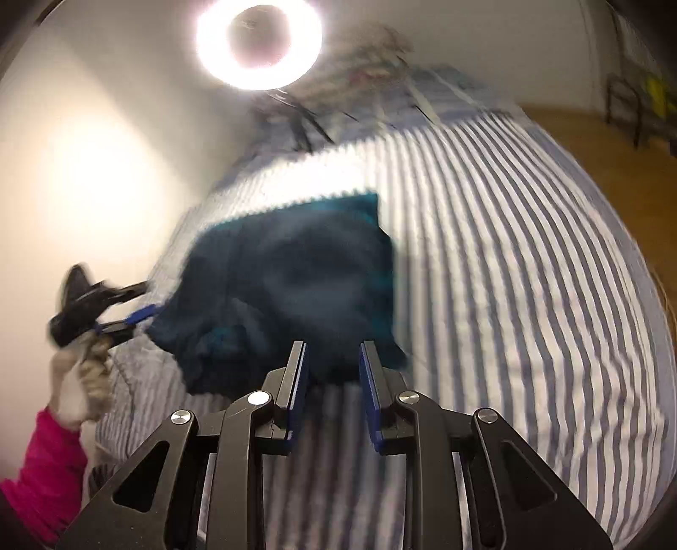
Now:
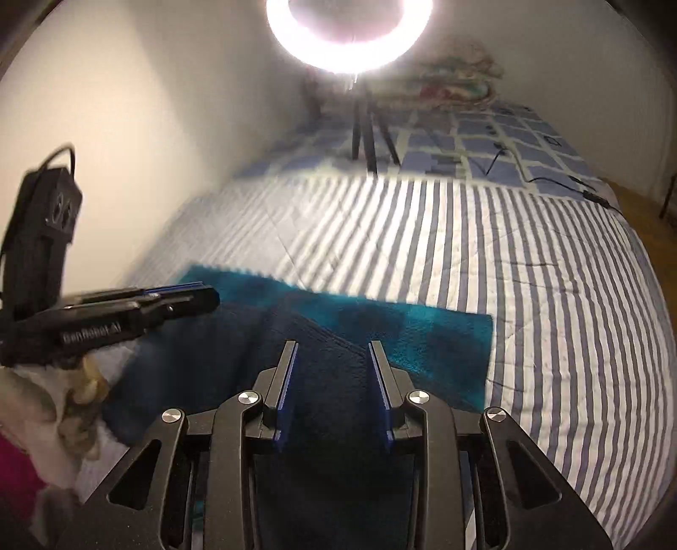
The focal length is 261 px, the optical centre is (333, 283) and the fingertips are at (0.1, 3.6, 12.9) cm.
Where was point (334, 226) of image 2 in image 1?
[289, 194]
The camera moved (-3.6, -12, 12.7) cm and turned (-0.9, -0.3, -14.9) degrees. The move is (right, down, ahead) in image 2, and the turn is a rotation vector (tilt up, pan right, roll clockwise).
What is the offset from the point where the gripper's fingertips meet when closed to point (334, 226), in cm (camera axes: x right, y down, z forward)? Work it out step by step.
Same point in image 1: (289, 194)
Lens distortion: too large to triangulate
Estimated depth ~ 35.7 cm
Right of the camera = (x - centre x) * depth / focal length = (334 - 333) * 35.7 / 261 = 0.1 cm
Down from the camera = (y - centre y) * depth / focal length = (226 - 283) * 35.7 / 261 = -7.8 cm
From the fingertips = (right, down, depth) - fingertips = (0.1, -7.8, 35.7) - (0.1, 3.6, 12.9) = (0.0, -11.4, 22.8) cm
If I closed now, would that point be between the fingertips? no
